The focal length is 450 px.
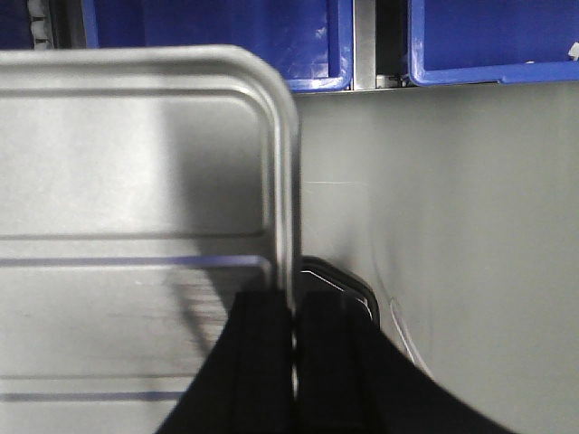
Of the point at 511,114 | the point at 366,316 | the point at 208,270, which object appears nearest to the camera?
the point at 366,316

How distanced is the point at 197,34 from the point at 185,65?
0.748 meters

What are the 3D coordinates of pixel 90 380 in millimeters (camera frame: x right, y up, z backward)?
(-60, -54, -138)

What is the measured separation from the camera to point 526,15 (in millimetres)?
798

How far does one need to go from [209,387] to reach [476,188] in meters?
0.940

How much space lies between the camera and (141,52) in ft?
0.361

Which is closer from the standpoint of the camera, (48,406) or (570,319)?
(48,406)

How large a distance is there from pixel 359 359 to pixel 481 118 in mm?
926

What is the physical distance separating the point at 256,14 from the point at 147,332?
74.5 centimetres

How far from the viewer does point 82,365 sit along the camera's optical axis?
0.448 feet

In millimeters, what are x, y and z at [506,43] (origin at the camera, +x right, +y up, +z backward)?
(400, 292, -832)

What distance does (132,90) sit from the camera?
11.6 cm

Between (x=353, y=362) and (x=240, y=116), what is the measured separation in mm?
68

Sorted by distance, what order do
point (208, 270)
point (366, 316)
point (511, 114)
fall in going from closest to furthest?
1. point (366, 316)
2. point (208, 270)
3. point (511, 114)

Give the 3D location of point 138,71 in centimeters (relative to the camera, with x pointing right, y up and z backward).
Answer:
(-3.8, 3.3, -11.4)

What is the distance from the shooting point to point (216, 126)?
119 mm

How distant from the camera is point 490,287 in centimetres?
93.6

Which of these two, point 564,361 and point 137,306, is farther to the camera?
point 564,361

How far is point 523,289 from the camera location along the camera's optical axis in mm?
937

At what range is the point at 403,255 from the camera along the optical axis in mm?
939

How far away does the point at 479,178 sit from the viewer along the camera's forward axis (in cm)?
92.4

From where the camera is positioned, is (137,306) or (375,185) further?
(375,185)

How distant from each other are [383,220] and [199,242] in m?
0.843
